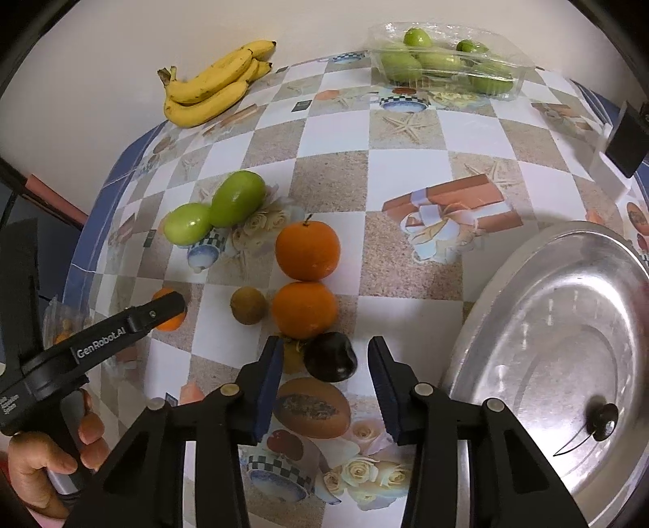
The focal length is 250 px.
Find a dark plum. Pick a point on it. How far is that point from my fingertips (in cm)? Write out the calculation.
Where the fingertips would meet: pixel (325, 347), depth ≈ 12.9 cm
Dark plum: pixel (331, 356), depth ≈ 12.6 cm
Ahead = object depth - fingertip depth = 12.6 - 12.9 = -0.3 cm
Right of the fingertips ≈ 0.3 cm
Down from the fingertips ≈ 0.4 cm
Straight-line distance = √(ahead² + right² + down²) = √((-0.3)² + 0.3² + 0.4²) = 0.6 cm
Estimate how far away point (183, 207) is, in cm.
19.1
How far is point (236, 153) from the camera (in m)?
0.238
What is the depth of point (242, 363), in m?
0.163
